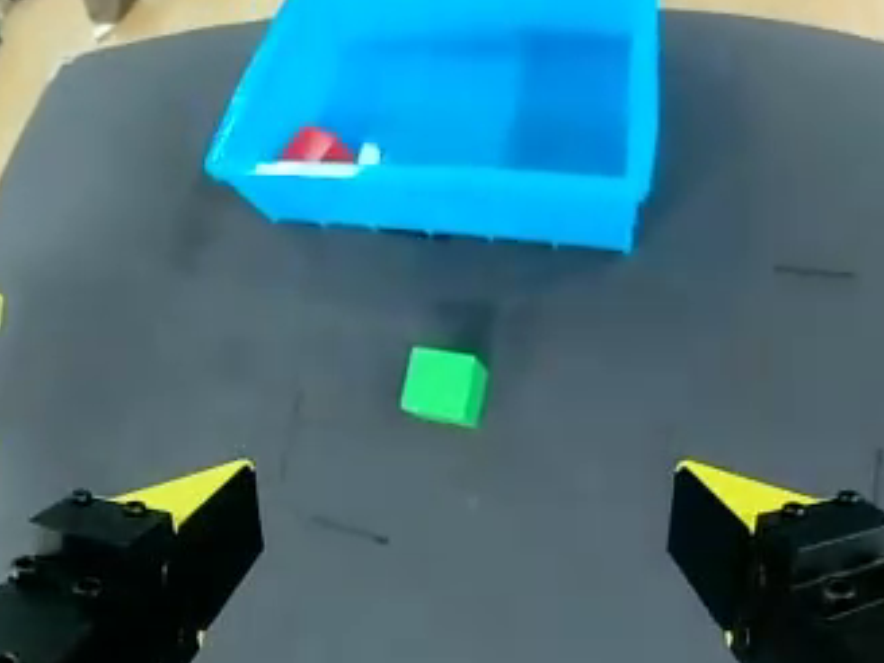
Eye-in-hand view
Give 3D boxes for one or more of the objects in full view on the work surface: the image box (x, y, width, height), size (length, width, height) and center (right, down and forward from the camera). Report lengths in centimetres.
- green cube: [402, 348, 86, 81]; [3.3, 3.2, 2.8]; [0.3, 2.8, 26.9] cm

